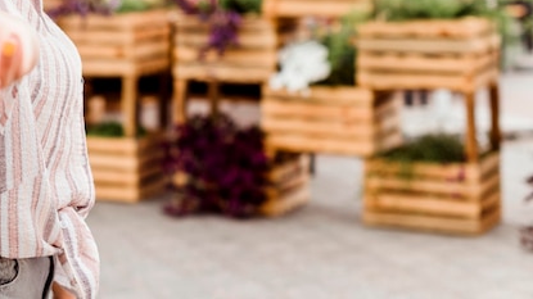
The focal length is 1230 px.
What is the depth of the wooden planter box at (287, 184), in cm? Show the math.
Edges: (281, 151), (281, 215)
Physical span ~ 32.4 cm
Span in pixels = 215 - 151 = 64 px
Distance from the camera = focal length * physical span / span in pixels = 1230 * 32.4 / 64 = 622.7 cm
